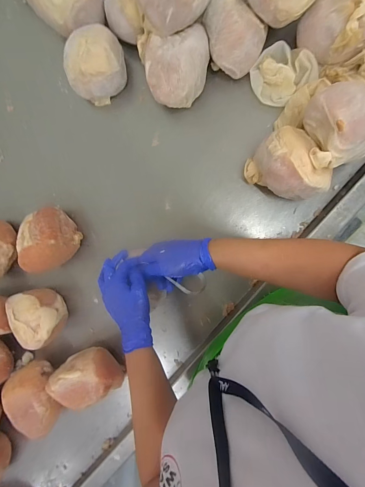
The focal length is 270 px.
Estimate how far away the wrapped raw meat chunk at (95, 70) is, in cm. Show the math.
Edge pixels: (97, 23), (97, 106)
Actual size ≈ 16.9 cm
Size in the image = 106 - 23 = 83 px
Depth = focal length * actual size / size in the image = 270 * 16.9 / 83 = 55.0 cm
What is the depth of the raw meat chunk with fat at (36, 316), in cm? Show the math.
Edge pixels: (5, 311), (68, 311)
Actual size ≈ 13.8 cm
Size in the image = 68 - 5 = 63 px
Depth = focal length * actual size / size in the image = 270 * 13.8 / 63 = 59.1 cm
